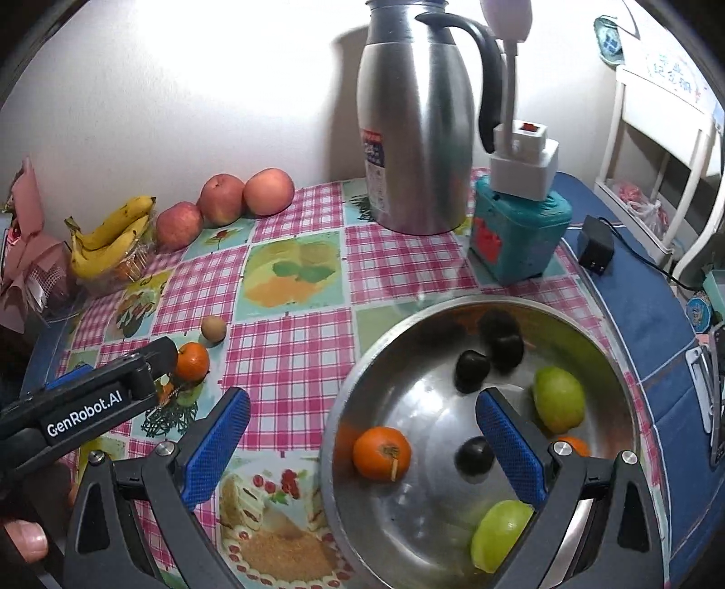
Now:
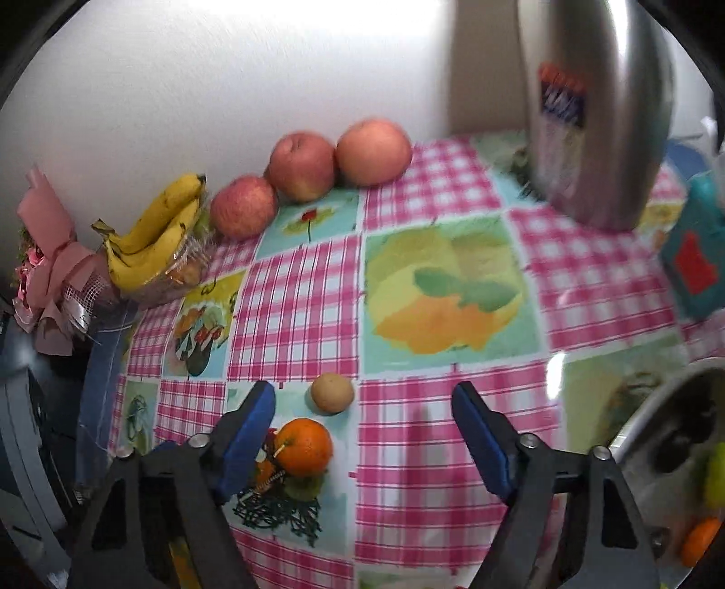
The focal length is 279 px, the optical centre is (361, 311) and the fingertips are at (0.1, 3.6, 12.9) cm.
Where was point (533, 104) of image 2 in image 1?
[363, 157]
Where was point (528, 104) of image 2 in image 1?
[363, 157]
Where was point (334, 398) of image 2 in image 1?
[214, 331]
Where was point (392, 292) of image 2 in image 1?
[258, 275]
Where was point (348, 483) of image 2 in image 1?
[216, 387]
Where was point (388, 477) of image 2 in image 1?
[240, 381]
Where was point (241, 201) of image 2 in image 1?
[177, 219]
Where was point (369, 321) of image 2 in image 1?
[242, 292]
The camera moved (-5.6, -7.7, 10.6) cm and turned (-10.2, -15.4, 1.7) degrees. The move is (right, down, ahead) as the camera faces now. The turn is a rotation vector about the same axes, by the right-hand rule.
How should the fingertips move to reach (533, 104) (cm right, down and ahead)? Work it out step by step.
In image 1: (363, 157)
Lens distortion: too large to triangulate
Depth by eye ~ 12.6 cm
Right of the camera ~ 12.1 cm
Down from the camera ~ -14.6 cm
From the fingertips = (right, down, depth) - fingertips = (12.1, -14.6, 12.6) - (0.1, 3.6, 12.9) = (12.0, -18.2, -0.3) cm
Between the fingers? no
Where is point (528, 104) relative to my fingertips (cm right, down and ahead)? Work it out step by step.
In image 1: (363, 157)
Lens distortion: too large to triangulate
Depth by eye ~ 13.4 cm
Right of the camera ~ 12.3 cm
Down from the camera ~ -15.3 cm
From the fingertips = (right, down, depth) - fingertips = (12.3, -15.3, 13.4) - (0.1, 3.6, 12.9) = (12.2, -18.9, 0.5) cm
Between the fingers? no
